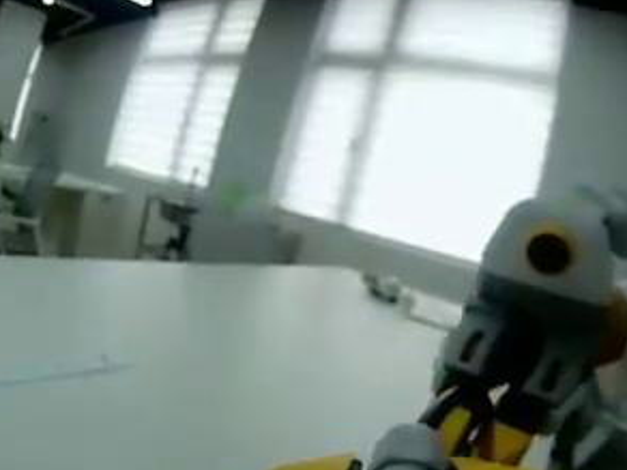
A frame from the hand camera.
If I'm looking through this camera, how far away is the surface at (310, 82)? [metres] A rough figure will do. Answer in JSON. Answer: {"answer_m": 3.0}
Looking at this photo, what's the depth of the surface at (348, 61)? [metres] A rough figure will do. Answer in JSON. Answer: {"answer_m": 2.9}
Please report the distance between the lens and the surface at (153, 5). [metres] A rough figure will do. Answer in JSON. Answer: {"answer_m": 4.1}
